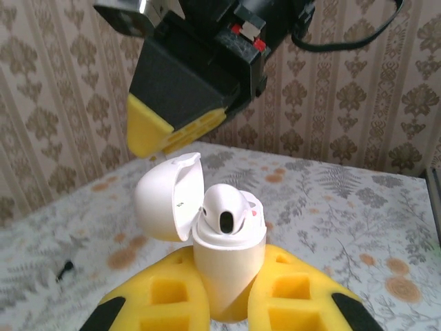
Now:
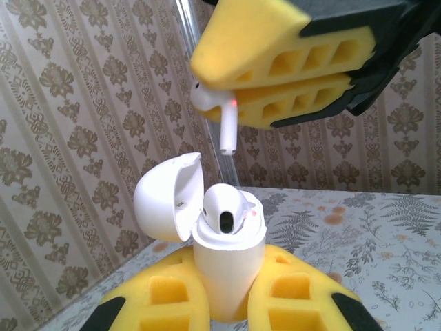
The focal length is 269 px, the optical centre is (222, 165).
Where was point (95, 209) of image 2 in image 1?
[28, 136]
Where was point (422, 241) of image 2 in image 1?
[343, 202]
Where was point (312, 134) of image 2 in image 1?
[267, 98]
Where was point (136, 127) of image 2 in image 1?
[85, 55]
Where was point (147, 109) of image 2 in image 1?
[101, 38]
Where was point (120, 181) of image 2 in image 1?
[61, 111]
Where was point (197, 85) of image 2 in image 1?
moved
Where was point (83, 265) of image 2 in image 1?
[9, 195]
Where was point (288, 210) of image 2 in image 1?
[233, 167]
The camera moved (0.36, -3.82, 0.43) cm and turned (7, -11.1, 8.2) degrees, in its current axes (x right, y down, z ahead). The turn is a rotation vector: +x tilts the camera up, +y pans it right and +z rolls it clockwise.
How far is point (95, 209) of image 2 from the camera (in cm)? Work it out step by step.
In image 1: (28, 136)
Lens distortion: small
Without the rotation = (28, 136) rotated by (-7, 11.1, -8.2) degrees = (98, 192)
Disparity in y = 192 - 209 = -17 px
Pixels from centre = 192 - 165 = 27 px
Depth = (focal length * move down - pixels from centre * move ahead) / disparity = (269 * (-3.82) - 27 * 0.43) / (-17) = (-1027.58 - 11.61) / (-17) = -1039.19 / (-17) = 61.1 cm
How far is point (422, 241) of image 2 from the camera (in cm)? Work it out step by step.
In image 1: (343, 202)
Lens distortion: small
Without the rotation = (343, 202) rotated by (-7, 11.1, -8.2) degrees = (424, 218)
Disparity in y = 218 - 241 = -23 px
Pixels from centre = 218 - 165 = 53 px
Depth = (focal length * move down - pixels from centre * move ahead) / disparity = (269 * (-3.82) - 53 * 0.43) / (-23) = (-1027.58 - 22.79) / (-23) = -1050.37 / (-23) = 45.7 cm
